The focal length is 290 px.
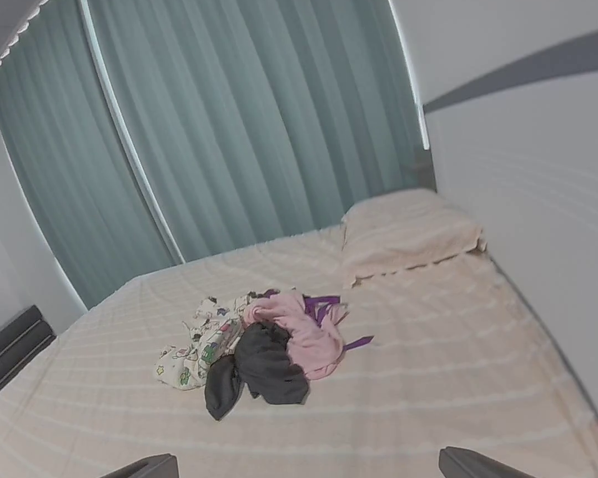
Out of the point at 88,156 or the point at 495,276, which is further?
the point at 88,156

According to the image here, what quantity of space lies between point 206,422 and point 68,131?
8.456 feet

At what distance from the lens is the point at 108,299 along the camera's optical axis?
1605 mm

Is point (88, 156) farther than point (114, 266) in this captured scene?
No

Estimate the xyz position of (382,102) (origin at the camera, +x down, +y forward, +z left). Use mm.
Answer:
(-763, 1544, -447)

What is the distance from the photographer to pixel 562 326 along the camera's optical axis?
33.1 centimetres

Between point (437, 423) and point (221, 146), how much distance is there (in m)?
1.822

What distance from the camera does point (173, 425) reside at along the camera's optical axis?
1.525 ft

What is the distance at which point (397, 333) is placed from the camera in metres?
0.545

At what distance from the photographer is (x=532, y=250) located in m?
0.433

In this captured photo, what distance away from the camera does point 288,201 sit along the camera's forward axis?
5.999 feet

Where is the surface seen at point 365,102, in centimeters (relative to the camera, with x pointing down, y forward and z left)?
(-76.5, 156.2, -35.6)

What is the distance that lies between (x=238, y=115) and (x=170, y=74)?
21.42 inches

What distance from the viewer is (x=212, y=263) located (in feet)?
4.923

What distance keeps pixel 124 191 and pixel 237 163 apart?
37.94 inches

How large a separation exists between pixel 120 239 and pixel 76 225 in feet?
1.790

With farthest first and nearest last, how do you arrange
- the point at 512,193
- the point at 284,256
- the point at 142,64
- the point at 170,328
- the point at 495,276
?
the point at 142,64 → the point at 284,256 → the point at 170,328 → the point at 495,276 → the point at 512,193

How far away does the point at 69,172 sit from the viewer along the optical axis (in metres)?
2.089

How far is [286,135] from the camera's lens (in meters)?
1.697

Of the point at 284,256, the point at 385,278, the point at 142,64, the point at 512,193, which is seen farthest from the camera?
the point at 142,64

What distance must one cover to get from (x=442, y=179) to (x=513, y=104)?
696mm

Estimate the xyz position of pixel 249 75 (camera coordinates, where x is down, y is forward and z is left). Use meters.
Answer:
(-0.953, 1.612, 0.278)

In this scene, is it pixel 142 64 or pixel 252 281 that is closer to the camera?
pixel 252 281
